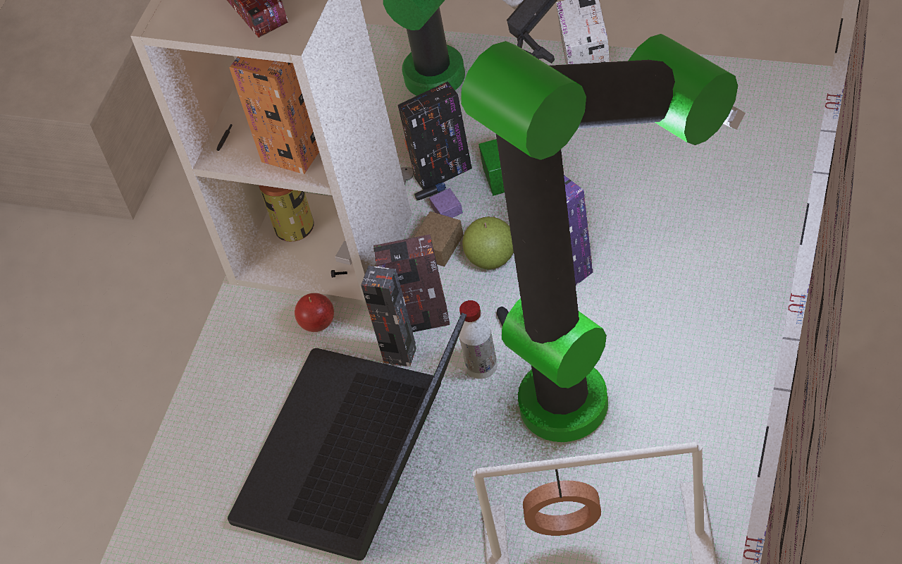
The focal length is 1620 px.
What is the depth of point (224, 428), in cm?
244.6
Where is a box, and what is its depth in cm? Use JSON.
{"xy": [416, 280], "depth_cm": 241.0}
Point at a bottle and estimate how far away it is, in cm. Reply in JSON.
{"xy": [477, 342], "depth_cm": 236.4}
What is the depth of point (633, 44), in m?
4.099
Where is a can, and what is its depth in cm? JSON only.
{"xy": [288, 212], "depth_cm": 257.4}
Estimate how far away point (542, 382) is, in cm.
228.6
